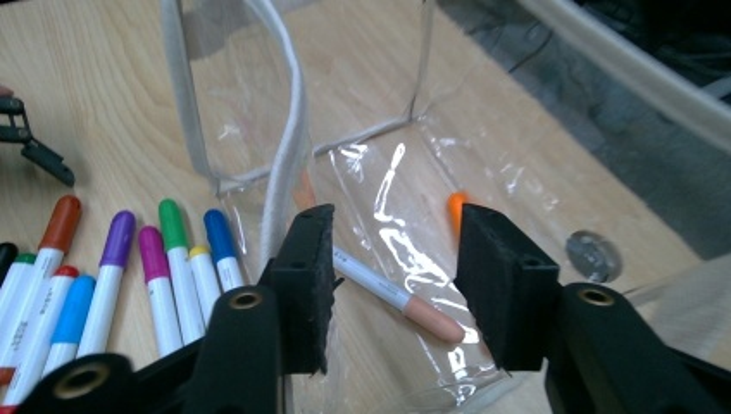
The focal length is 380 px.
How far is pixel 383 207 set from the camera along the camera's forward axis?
0.327m

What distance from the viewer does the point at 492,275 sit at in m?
0.081

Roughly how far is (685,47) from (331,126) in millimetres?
1855

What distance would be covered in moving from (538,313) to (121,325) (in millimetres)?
289

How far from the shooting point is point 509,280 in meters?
0.073

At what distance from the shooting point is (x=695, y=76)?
143.1 centimetres

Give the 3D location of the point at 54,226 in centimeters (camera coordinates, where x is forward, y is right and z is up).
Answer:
(27.8, -23.2, -1.4)

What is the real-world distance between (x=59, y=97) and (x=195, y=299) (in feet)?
0.853

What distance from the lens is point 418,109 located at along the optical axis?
0.385m

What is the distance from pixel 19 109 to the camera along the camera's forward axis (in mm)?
282

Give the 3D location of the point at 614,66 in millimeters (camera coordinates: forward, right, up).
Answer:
(129, 87, 50)

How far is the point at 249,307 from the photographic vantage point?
6.6cm

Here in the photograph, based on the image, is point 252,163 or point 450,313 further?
point 252,163

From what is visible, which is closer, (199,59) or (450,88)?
(199,59)

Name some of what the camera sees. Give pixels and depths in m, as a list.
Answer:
- salmon-capped marker (406,304): 0.280 m
- small round grey disc (593,256): 0.322 m

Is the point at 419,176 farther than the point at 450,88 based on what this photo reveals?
No

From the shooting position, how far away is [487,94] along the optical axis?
406 millimetres

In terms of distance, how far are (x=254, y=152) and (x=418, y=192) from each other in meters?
0.154
